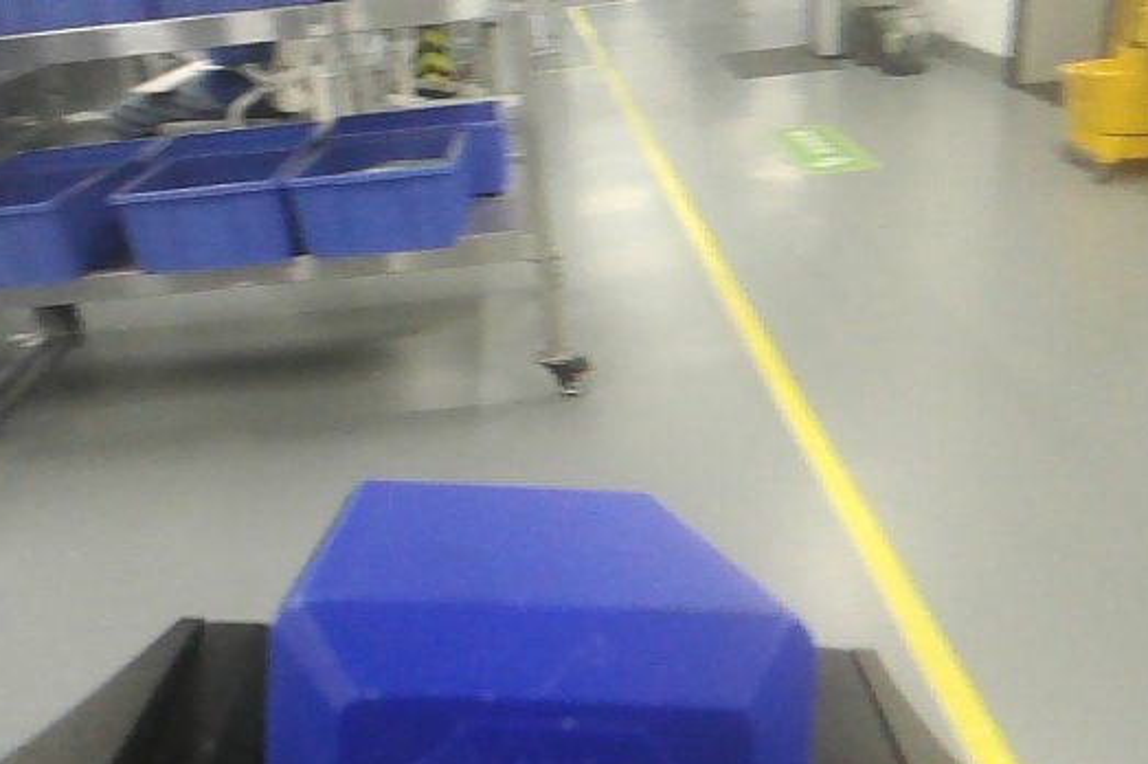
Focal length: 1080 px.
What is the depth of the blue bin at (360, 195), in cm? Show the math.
Real size ≈ 36.1 cm
Opposite edges: (292, 201), (467, 186)
Size in the image = √((467 − 292)² + (201 − 186)²) = 176 px
Depth = focal length × real size / size in the image = 1080 × 36.1 / 176 = 221.5 cm
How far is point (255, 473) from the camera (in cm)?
228.7
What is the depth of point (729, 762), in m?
0.077
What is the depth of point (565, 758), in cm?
7.7
